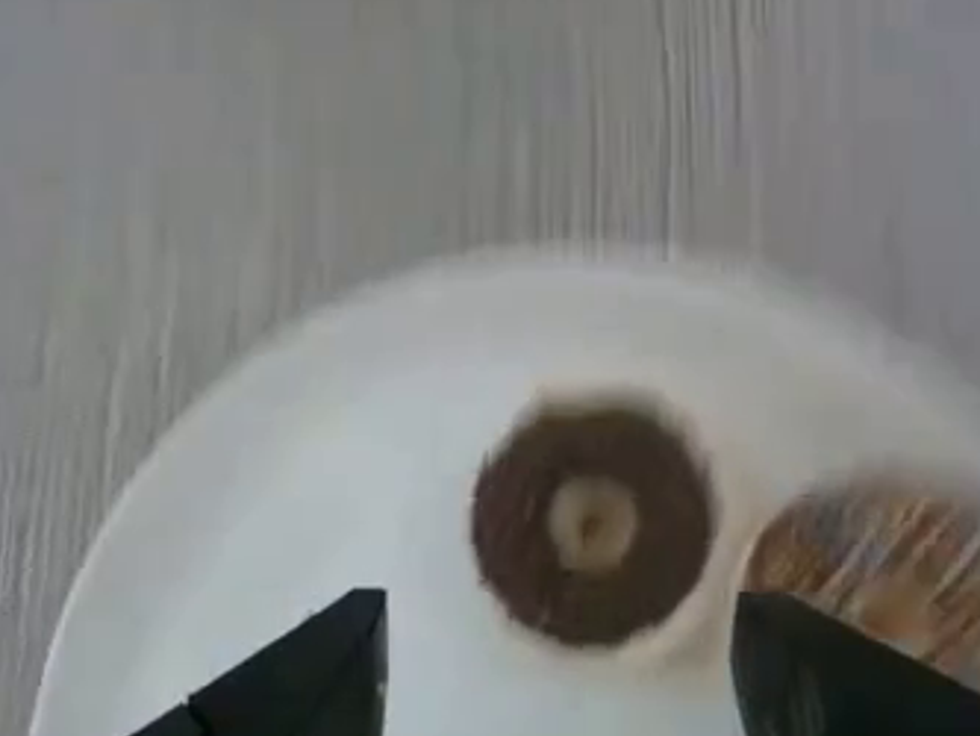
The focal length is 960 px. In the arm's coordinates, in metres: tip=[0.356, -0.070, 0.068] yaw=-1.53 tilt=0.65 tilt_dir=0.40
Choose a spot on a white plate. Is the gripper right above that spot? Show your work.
White plate: at (263, 519)
Where the gripper would land: (602, 668)
Gap right in the image ~ -0.066 m
Gap up in the image ~ 0.031 m
Image right, in the arm's axes = (cos(yaw), sin(yaw)) = (cos(-1.53), sin(-1.53)) = (0.041, -0.999)
Image up, in the arm's axes = (-sin(yaw), cos(yaw)) = (0.999, 0.041)
Move = gap right * image right + gap up * image up = -0.066 * (0.041, -0.999) + 0.031 * (0.999, 0.041) = (0.028, 0.067) m
Target = tip + move = (0.356, -0.070) + (0.028, 0.067) = (0.384, -0.003) m
Length of the move = sqrt(0.028**2 + 0.067**2) = 0.073 m
Lined up (within 0.02 m)? 0.073 >= 0.02, so no
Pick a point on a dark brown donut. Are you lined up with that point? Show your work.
Dark brown donut: at (593, 525)
Where the gripper would land: (602, 668)
Gap right in the image ~ 0.000 m
Gap up in the image ~ 0.025 m
Image right, in the arm's axes = (cos(yaw), sin(yaw)) = (cos(-1.53), sin(-1.53)) = (0.041, -0.999)
Image up, in the arm's axes = (-sin(yaw), cos(yaw)) = (0.999, 0.041)
Move = gap right * image right + gap up * image up = 0.000 * (0.041, -0.999) + 0.025 * (0.999, 0.041) = (0.025, 0.001) m
Target = tip + move = (0.356, -0.070) + (0.025, 0.001) = (0.381, -0.069) m
Length of the move = sqrt(0.025**2 + 0.001**2) = 0.025 m
Lined up (within 0.02 m)? 0.025 >= 0.02, so no
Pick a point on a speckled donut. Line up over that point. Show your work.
Speckled donut: at (899, 581)
Where the gripper would land: (602, 668)
Gap right in the image ~ 0.047 m
Gap up in the image ~ 0.011 m
Image right, in the arm's axes = (cos(yaw), sin(yaw)) = (cos(-1.53), sin(-1.53)) = (0.041, -0.999)
Image up, in the arm's axes = (-sin(yaw), cos(yaw)) = (0.999, 0.041)
Move = gap right * image right + gap up * image up = 0.047 * (0.041, -0.999) + 0.011 * (0.999, 0.041) = (0.013, -0.047) m
Target = tip + move = (0.356, -0.070) + (0.013, -0.047) = (0.369, -0.117) m
Length of the move = sqrt(0.013**2 + (-0.047)**2) = 0.049 m
Already lined up (within 0.02 m)? 0.049 >= 0.02, so no
